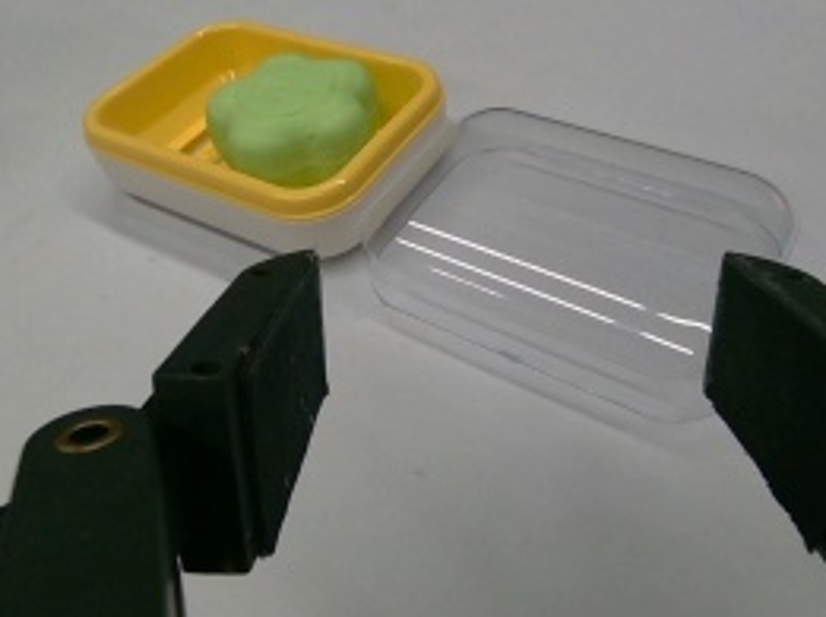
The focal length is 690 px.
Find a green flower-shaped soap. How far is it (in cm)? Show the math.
Position in the image: (292, 112)
Edges: (207, 120), (375, 120)
Size in the image = 375 - 207 = 168 px
Physical size ≈ 6.2 cm
Depth = focal length · physical size / size in the image = 690 · 6.2 / 168 = 25.5 cm
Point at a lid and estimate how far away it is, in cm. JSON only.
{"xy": [549, 251], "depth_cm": 24.8}
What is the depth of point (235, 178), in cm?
23.5
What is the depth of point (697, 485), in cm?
18.7
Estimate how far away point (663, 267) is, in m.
0.239
